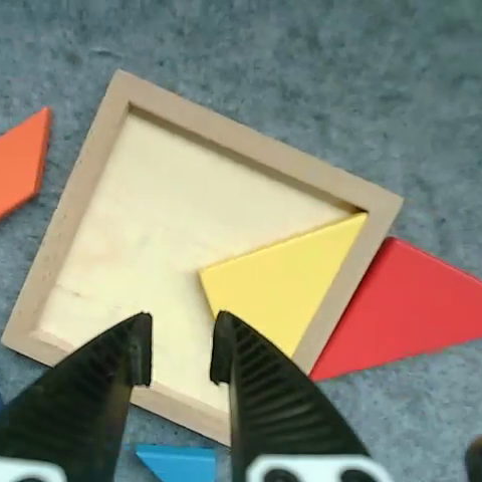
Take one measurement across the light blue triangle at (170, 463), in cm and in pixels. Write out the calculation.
Real size ≈ 3.0 cm
Edge pixels: (144, 462), (215, 466)
Apparent size = √((215 − 144)² + (466 − 462)²) = 71 px
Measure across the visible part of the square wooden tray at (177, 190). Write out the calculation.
Real size ≈ 11.9 cm
Edge pixels: (138, 404), (260, 133)
Apparent size = √((260 − 138)² + (404 − 133)²) = 297 px
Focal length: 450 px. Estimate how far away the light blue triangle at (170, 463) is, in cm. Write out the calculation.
Depth = focal length × real size ÷ apparent size = 450 × 3.0 ÷ 71 = 19.0 cm
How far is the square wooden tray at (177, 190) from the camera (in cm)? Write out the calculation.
Depth = focal length × real size ÷ apparent size = 450 × 11.9 ÷ 297 = 18.0 cm
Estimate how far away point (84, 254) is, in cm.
18.6
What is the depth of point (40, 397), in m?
0.088
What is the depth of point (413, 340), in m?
0.176
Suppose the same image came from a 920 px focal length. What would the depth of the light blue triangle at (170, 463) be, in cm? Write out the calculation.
Depth = focal length × real size ÷ apparent size = 920 × 3.0 ÷ 71 = 38.9 cm
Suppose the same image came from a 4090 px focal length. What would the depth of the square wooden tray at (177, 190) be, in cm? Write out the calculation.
Depth = focal length × real size ÷ apparent size = 4090 × 11.9 ÷ 297 = 163.9 cm
